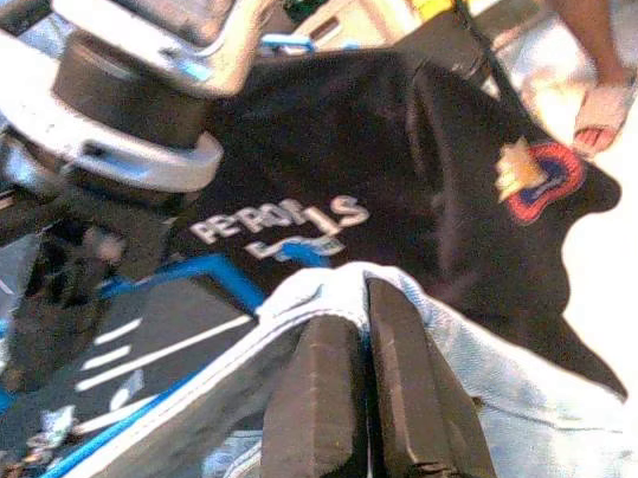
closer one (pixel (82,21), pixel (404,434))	pixel (404,434)
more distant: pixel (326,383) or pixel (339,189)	pixel (339,189)
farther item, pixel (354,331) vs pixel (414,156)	pixel (414,156)
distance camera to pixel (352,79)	338 mm
